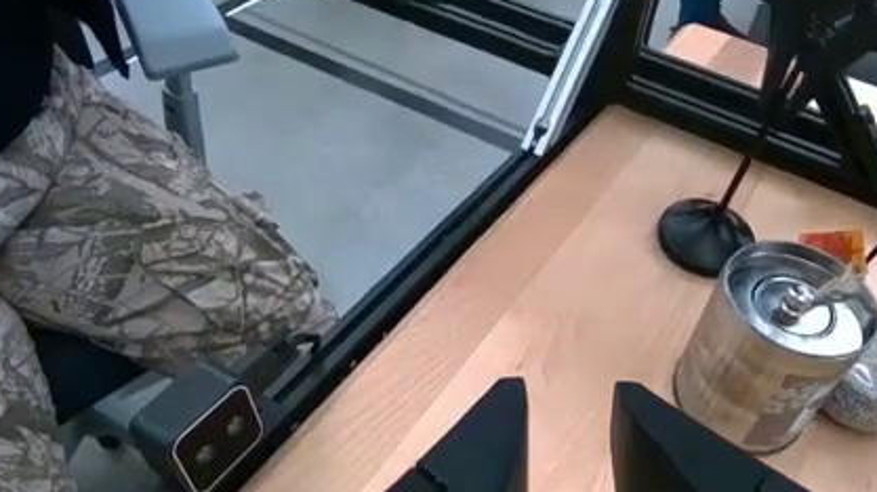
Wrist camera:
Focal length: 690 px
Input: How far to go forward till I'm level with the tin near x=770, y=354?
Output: Close to 18.5 cm.
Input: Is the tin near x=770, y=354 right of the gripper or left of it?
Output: Right.
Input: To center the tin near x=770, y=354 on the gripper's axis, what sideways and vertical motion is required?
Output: The gripper should go 10.6 cm right and 7.9 cm down.
